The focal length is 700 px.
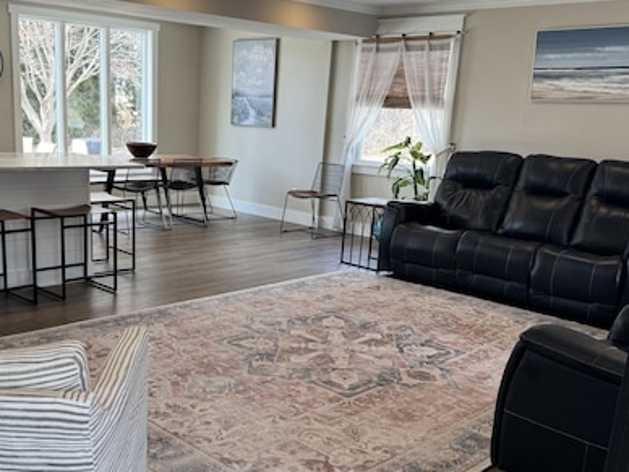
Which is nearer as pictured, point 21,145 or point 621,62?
point 621,62

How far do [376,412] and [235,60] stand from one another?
21.9 ft

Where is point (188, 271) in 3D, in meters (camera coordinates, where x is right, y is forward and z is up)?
(-1.09, 5.98, -0.31)

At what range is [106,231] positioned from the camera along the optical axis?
6501 millimetres

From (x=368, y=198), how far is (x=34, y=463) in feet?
21.4

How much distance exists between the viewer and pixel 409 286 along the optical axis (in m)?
5.97

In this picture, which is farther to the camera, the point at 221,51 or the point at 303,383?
the point at 221,51

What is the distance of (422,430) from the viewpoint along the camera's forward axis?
3244 millimetres

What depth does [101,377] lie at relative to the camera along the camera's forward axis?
6.23ft

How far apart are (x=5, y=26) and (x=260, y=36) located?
302 cm

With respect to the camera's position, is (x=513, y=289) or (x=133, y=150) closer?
(x=513, y=289)

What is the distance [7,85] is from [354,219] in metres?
4.14

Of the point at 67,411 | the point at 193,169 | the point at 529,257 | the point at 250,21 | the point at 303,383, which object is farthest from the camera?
the point at 193,169

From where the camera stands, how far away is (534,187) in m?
6.09

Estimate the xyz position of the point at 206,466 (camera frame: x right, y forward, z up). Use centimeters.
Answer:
(-43, 274, -93)

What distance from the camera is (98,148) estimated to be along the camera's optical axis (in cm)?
849

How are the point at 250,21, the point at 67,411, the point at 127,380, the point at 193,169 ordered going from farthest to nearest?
the point at 193,169, the point at 250,21, the point at 127,380, the point at 67,411

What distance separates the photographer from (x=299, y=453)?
2909 mm

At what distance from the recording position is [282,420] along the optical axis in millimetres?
3206

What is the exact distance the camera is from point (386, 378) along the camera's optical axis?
385 centimetres

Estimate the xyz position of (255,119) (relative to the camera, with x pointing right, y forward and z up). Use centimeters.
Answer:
(-77, 904, 149)

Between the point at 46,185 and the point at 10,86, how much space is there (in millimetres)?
2729

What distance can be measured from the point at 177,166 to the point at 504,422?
5729 mm
